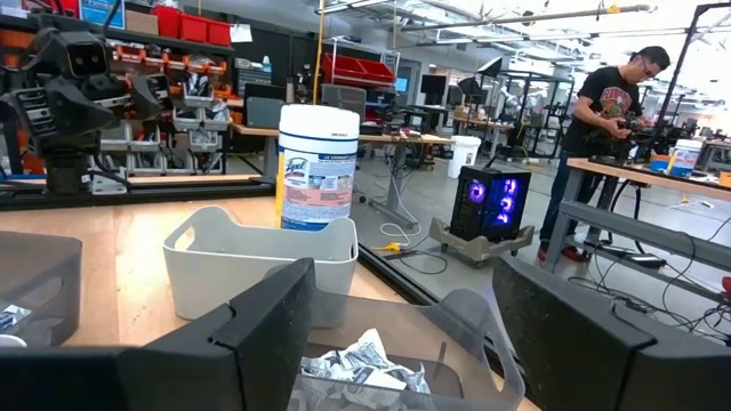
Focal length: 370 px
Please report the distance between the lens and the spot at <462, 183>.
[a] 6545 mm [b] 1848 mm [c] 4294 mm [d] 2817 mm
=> d
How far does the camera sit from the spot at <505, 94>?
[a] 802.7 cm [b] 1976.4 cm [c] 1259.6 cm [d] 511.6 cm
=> d
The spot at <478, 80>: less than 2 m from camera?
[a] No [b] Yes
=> a
